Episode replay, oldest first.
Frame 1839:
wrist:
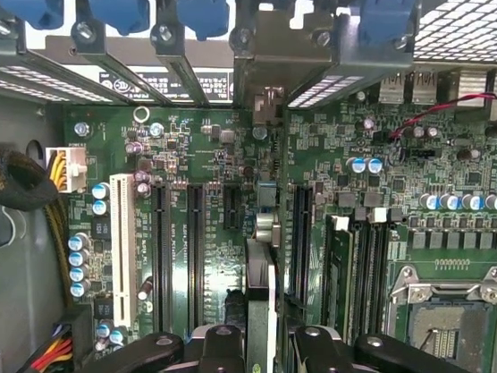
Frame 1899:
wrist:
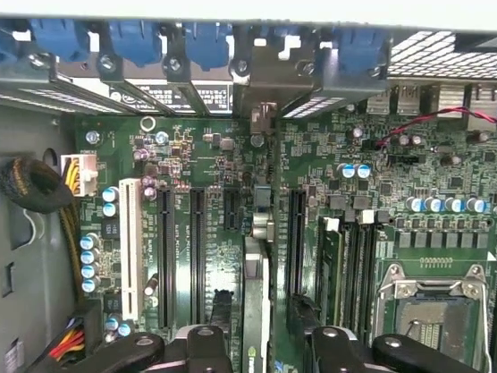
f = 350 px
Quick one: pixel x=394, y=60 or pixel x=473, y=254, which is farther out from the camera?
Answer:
pixel x=473, y=254
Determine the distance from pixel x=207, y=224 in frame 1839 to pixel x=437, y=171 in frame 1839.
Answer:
roughly 139 mm
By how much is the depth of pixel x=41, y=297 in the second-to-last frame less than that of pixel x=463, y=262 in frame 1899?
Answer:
46 mm
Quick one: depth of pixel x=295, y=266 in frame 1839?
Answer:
roughly 207 mm
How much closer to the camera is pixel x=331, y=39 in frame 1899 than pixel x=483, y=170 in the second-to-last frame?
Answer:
110 mm
